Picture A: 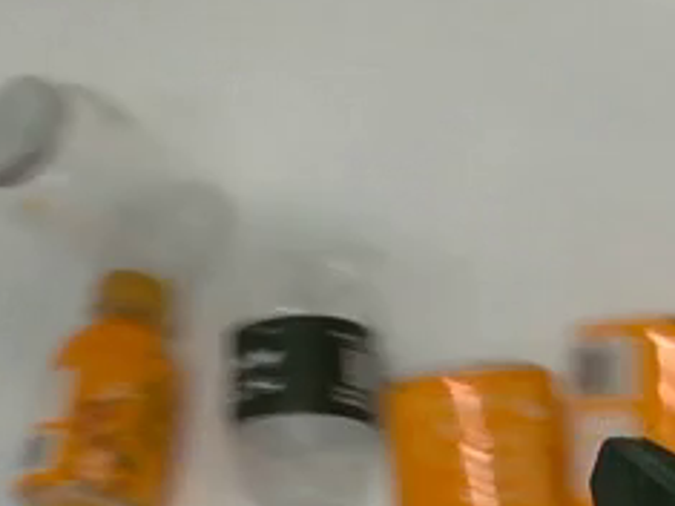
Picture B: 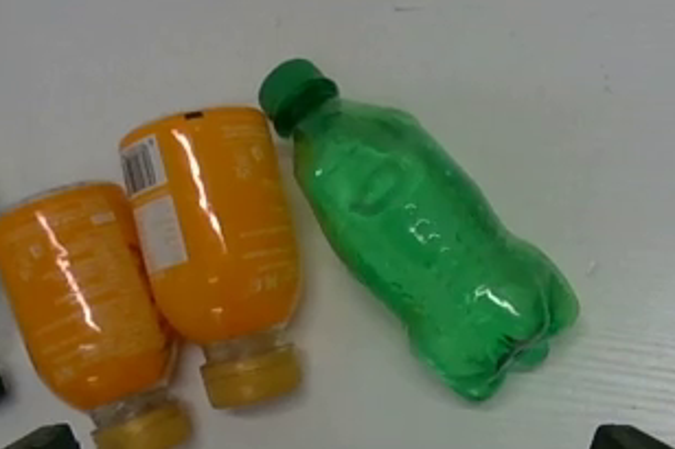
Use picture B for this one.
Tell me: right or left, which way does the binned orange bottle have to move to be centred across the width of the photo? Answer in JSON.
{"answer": "right"}
